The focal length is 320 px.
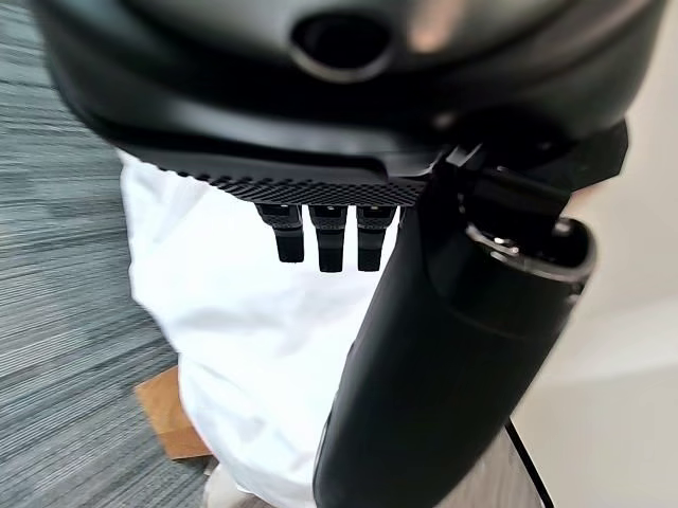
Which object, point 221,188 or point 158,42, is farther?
point 221,188

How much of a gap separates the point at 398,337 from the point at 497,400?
2.2 centimetres

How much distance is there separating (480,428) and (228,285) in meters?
0.248

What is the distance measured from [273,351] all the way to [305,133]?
243 millimetres

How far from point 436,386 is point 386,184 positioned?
0.045 m

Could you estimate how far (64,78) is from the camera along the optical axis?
2.14 inches

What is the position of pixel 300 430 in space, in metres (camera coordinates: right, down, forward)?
(-0.044, 0.135, 0.265)

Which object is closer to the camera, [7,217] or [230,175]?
[230,175]

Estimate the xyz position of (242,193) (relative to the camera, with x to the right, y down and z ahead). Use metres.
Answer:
(-0.030, -0.020, 0.086)

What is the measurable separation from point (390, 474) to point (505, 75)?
8.2 centimetres

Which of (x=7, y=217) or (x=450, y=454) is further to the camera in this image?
(x=7, y=217)

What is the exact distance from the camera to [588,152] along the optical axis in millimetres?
61

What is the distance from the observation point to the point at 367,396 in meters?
0.072

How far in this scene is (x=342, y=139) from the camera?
2.13 inches

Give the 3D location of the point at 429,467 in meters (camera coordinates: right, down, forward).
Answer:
(0.017, 0.044, 0.071)

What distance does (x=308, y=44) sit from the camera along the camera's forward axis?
0.045m

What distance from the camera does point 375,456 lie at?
74 mm

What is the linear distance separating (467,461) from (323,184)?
0.232 ft

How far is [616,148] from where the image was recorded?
70mm

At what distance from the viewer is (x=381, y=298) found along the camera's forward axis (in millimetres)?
69

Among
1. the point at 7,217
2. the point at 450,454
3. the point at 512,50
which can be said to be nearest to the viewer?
the point at 512,50

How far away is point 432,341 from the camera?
2.31 inches

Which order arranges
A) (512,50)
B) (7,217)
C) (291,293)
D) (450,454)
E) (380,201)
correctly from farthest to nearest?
(7,217) → (291,293) → (380,201) → (450,454) → (512,50)
